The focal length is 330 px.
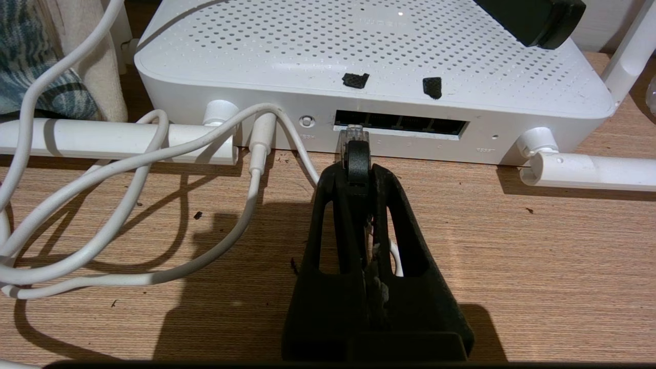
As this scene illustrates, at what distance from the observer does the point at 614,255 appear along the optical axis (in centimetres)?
13.7

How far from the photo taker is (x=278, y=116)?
12.9cm

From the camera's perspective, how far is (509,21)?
0.517ft

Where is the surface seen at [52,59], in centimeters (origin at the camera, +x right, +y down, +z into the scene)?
(-10.0, -4.8, 12.0)

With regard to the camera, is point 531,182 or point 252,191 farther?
point 531,182

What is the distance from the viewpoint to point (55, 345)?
10.3 cm

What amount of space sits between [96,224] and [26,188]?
0.033 m

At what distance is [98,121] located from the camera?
13.0 cm

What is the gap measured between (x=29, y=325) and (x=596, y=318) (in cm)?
19.3

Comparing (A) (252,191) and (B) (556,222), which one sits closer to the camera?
(A) (252,191)

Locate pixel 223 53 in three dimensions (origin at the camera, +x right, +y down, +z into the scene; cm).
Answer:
(-4.2, -5.5, 13.2)

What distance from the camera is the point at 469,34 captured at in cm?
15.5

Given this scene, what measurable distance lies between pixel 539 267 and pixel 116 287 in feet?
0.515

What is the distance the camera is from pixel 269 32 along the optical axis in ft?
0.463

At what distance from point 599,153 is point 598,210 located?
0.129ft

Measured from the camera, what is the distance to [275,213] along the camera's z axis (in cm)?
13.4
